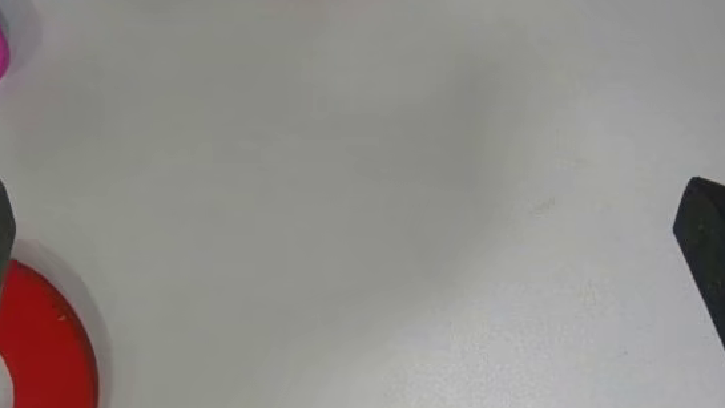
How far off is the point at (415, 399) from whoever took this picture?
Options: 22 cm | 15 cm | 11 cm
22 cm
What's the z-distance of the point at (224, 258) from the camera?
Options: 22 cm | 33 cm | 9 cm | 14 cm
22 cm
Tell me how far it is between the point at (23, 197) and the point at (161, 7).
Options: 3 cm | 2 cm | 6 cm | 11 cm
6 cm
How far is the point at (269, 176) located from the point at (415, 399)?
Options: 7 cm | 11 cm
7 cm
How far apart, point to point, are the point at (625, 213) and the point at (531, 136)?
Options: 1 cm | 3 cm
3 cm
